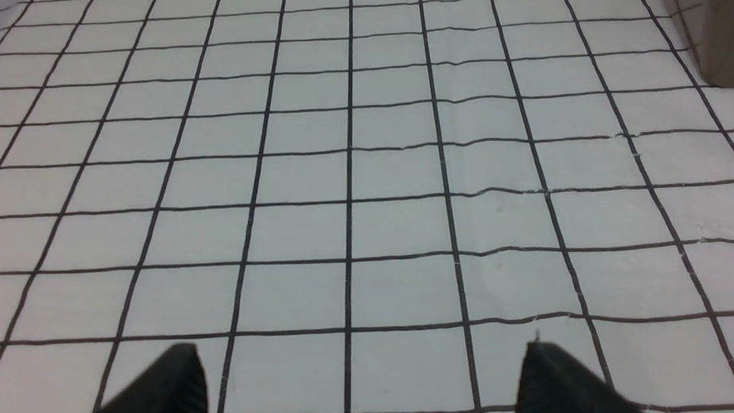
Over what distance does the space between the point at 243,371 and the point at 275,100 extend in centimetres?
18.9

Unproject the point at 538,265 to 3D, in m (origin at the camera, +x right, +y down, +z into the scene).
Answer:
(0.074, 0.026, 0.311)

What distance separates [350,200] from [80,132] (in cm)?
16.8

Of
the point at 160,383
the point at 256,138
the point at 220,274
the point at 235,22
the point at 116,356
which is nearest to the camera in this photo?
the point at 160,383

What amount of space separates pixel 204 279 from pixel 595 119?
0.727 feet

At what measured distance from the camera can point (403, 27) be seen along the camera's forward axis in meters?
0.473

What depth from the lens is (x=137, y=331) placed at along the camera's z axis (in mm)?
295

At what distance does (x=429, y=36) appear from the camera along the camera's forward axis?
461 mm

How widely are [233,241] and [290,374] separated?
8.2 centimetres

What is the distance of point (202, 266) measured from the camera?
1.051 ft

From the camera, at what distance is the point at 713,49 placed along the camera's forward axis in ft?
1.260

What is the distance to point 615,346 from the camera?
0.914ft

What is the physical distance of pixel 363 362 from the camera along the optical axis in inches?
10.94

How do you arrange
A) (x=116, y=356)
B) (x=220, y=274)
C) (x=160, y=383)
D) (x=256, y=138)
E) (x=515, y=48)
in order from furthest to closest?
1. (x=515, y=48)
2. (x=256, y=138)
3. (x=220, y=274)
4. (x=116, y=356)
5. (x=160, y=383)

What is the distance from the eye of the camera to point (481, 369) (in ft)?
0.895

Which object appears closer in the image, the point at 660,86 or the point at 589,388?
the point at 589,388

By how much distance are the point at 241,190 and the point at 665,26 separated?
0.287m

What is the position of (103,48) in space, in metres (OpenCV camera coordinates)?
(-0.175, -0.105, 0.473)

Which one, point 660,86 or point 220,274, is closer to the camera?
point 220,274

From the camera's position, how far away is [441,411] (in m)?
0.261

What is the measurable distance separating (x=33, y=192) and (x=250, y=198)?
115 millimetres

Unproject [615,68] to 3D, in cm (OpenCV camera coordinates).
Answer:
(14.5, -8.1, 42.3)

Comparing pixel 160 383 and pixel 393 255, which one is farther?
pixel 393 255
